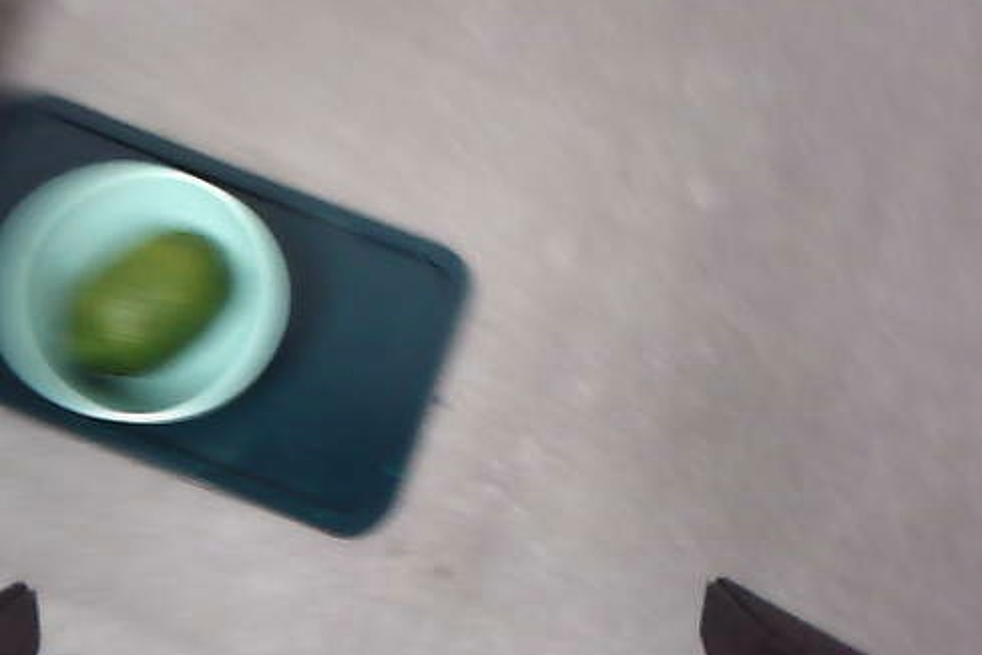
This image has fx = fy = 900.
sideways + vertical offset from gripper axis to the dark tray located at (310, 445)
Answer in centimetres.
3.0 centimetres left; 11.4 centimetres down
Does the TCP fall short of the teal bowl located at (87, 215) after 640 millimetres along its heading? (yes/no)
no
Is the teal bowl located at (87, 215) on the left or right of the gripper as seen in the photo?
left
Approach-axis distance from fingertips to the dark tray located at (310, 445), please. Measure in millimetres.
304 millimetres
